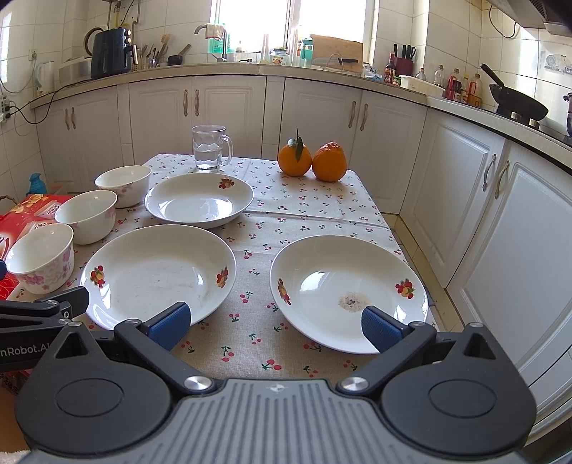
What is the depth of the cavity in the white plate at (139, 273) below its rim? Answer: 2.6 cm
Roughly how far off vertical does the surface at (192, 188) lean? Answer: 44°
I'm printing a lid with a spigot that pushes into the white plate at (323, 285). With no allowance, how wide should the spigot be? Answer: 16.3 cm
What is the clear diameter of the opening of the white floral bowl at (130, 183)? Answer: 10.2 cm
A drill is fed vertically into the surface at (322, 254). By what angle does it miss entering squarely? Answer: 38°
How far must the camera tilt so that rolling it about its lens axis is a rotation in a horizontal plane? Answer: 58°
